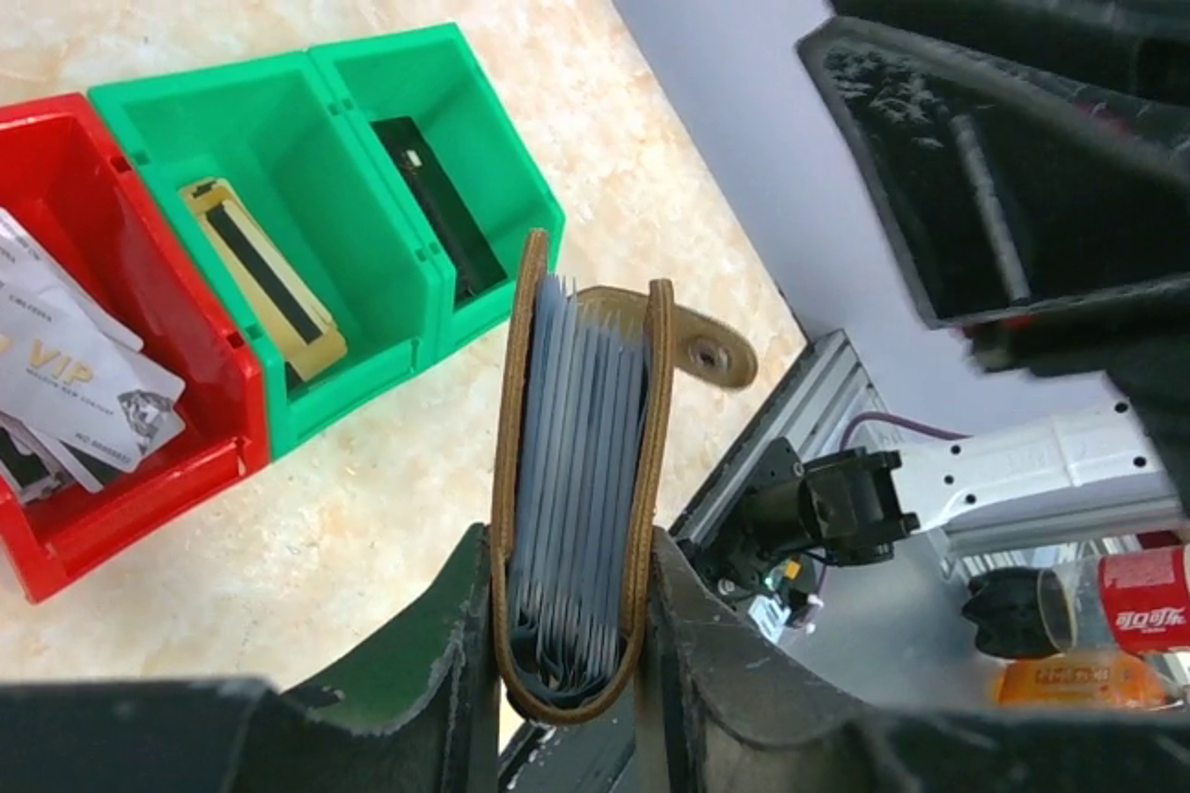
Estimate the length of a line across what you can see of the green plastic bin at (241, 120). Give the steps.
Actual span: about 18.1 cm
Edge pixels: (212, 68), (378, 393)
Span in pixels = sqrt((378 - 212)^2 + (393 - 68)^2) = 365 px
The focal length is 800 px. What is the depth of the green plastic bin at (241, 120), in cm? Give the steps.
Distance from the camera = focal length * actual span / span in pixels = 800 * 18.1 / 365 = 39.7 cm
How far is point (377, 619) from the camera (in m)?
0.456
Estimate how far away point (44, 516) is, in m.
0.345
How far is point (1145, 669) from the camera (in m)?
0.833
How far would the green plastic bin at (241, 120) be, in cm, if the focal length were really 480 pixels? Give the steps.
Distance from the camera = focal length * actual span / span in pixels = 480 * 18.1 / 365 = 23.8 cm
